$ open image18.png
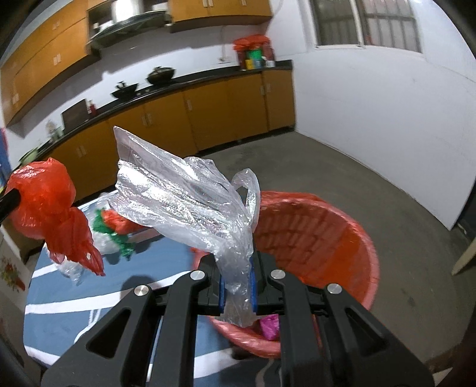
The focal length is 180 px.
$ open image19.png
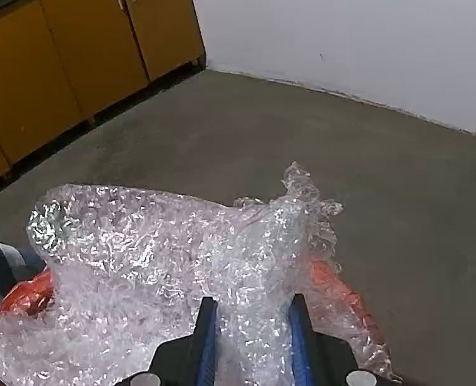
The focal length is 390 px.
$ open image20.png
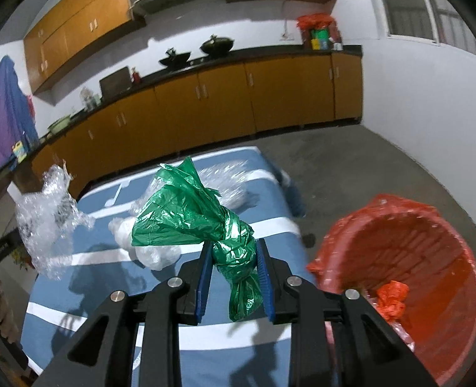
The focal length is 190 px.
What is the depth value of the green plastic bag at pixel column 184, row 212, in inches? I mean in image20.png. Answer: The green plastic bag at pixel column 184, row 212 sits 4.5 inches from the camera.
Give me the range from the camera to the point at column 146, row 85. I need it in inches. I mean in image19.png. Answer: The photo places the point at column 146, row 85 at a depth of 74.9 inches.
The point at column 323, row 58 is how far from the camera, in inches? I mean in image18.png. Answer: The depth of the point at column 323, row 58 is 45.8 inches.
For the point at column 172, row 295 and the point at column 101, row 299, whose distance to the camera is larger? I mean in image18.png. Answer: Looking at the point at column 172, row 295 and the point at column 101, row 299, the one further back is the point at column 101, row 299.
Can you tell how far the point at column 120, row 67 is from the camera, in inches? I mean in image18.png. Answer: The point at column 120, row 67 sits 54.9 inches from the camera.
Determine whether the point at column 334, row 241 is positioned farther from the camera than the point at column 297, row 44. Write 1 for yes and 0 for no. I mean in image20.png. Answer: 0
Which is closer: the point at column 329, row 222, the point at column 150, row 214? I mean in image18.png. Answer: Of the point at column 150, row 214 and the point at column 329, row 222, the one nearer the lens is the point at column 150, row 214.
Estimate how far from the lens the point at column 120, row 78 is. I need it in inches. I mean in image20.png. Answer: The point at column 120, row 78 appears at a camera distance of 61.5 inches.
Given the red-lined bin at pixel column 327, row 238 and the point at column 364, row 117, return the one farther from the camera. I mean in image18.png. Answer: Of the red-lined bin at pixel column 327, row 238 and the point at column 364, row 117, the one farther from the camera is the point at column 364, row 117.
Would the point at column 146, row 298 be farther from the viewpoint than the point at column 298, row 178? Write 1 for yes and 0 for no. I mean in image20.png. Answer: 0
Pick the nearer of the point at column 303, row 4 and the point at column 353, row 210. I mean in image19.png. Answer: In the depth comparison of the point at column 303, row 4 and the point at column 353, row 210, the closer one is the point at column 353, row 210.
